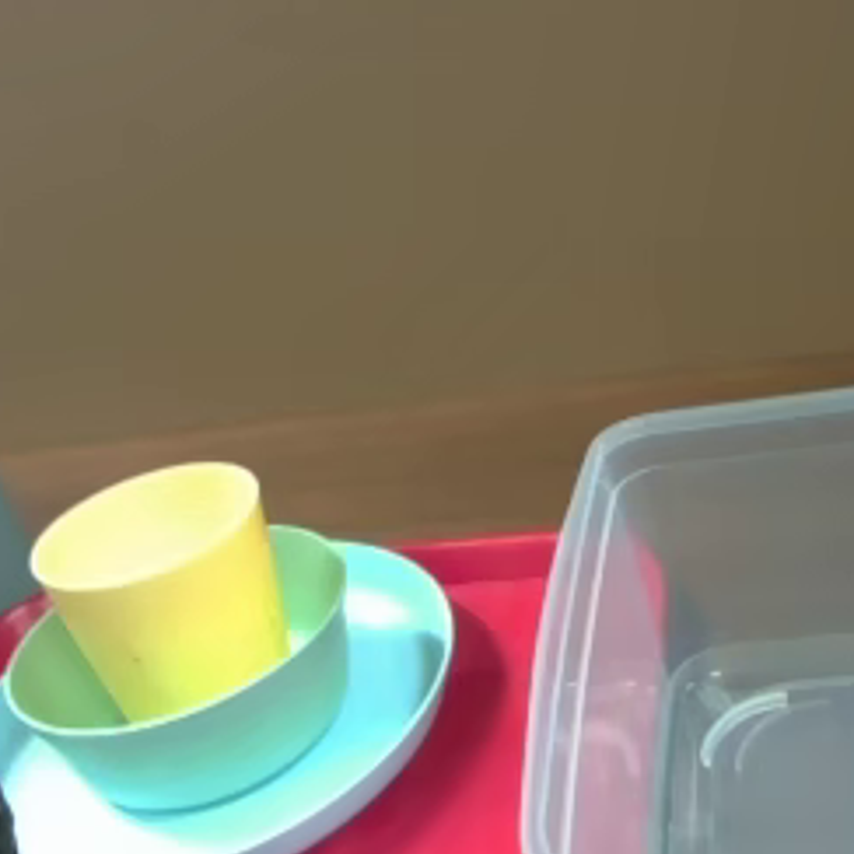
Is a right pan the correct fix for the yellow cup being off-centre?
No
After a pan to centre the yellow cup that stops halfway, on which side of centre does the yellow cup remain, right or left?
Left
